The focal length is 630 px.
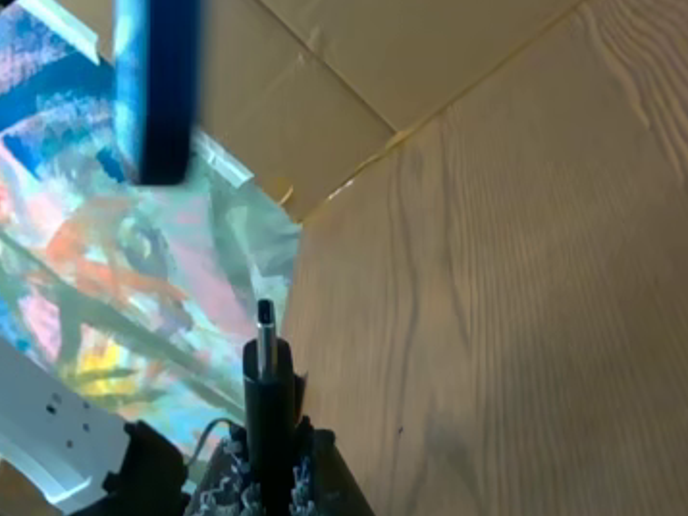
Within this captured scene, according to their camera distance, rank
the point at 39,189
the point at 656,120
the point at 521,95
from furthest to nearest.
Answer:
the point at 39,189 → the point at 521,95 → the point at 656,120

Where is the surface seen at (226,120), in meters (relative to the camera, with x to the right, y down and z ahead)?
(-0.170, -0.198, 0.887)

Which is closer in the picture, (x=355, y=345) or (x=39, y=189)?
(x=355, y=345)

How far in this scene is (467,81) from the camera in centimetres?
81.0

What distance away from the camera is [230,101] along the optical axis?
2.842 ft

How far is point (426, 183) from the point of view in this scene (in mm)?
739

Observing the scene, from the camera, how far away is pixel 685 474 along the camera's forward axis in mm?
336

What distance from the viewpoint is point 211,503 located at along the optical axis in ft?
0.24

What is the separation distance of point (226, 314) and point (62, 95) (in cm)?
47.5

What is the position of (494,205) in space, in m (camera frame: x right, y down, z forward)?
(0.139, -0.050, 0.615)

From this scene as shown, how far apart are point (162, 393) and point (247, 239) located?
0.48m

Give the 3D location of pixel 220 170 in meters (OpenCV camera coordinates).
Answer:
(-0.190, -0.134, 0.942)

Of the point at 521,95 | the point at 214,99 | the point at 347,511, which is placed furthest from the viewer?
the point at 214,99

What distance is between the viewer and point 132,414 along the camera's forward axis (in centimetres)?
134.8

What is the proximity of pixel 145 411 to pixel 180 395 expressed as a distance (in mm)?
110

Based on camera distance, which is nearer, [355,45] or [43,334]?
[355,45]

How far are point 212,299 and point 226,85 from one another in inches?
16.49

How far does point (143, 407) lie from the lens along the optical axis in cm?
133.2

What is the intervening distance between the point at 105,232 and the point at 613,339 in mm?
859

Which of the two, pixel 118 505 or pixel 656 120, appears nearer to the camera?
pixel 118 505

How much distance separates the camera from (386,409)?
1.752ft

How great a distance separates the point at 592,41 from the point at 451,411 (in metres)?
0.43

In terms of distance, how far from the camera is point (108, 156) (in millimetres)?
945
